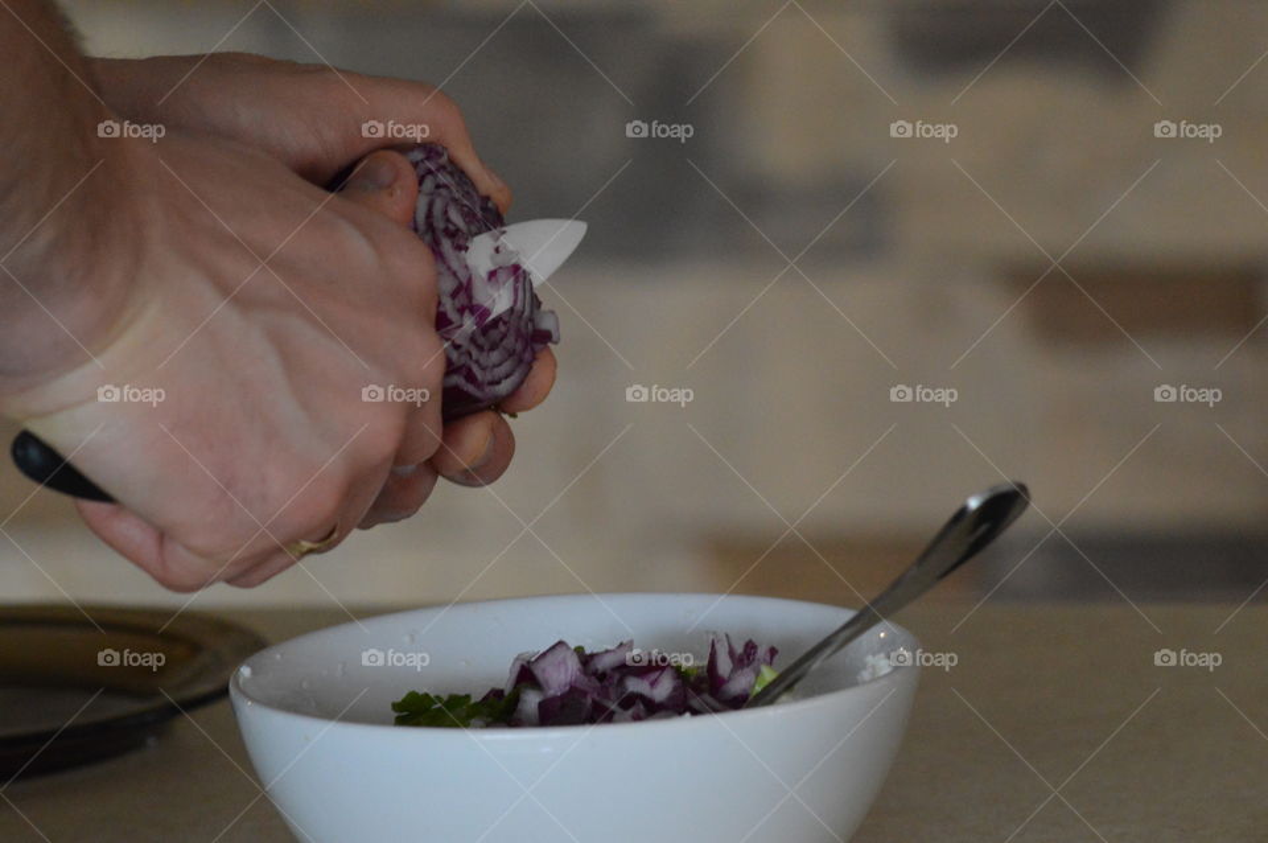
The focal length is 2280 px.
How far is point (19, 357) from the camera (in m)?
0.562
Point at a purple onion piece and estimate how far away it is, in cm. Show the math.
Pixel: (470, 295)
Edge pixels: (436, 144), (502, 398)
Span in the image = sqrt((502 - 436)^2 + (398 - 144)^2) = 262 px
Physical span: about 8.3 cm
Distance from the camera = focal length * physical span / span in the image = 2280 * 8.3 / 262 = 72.2 cm
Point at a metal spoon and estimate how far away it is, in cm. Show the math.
Pixel: (914, 578)
Edge pixels: (745, 707), (1025, 488)
Span in the image = sqrt((1025 - 745)^2 + (707 - 488)^2) = 355 px
Physical span: about 9.3 cm
Distance from the camera = focal length * physical span / span in the image = 2280 * 9.3 / 355 = 59.7 cm
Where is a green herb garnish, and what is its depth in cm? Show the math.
Pixel: (455, 710)
Edge pixels: (392, 710), (514, 708)
Span in the image = sqrt((514 - 392)^2 + (710 - 708)^2) = 122 px
Physical span: about 3.3 cm
Distance from the camera = focal length * physical span / span in the image = 2280 * 3.3 / 122 = 61.7 cm
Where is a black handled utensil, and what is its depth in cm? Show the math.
Pixel: (53, 469)
Edge pixels: (13, 443), (112, 502)
Span in the image = sqrt((112 - 13)^2 + (502 - 443)^2) = 115 px
Physical span: about 3.0 cm
Distance from the camera = focal length * physical span / span in the image = 2280 * 3.0 / 115 = 59.5 cm
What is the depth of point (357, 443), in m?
0.630
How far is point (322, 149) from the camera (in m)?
0.760
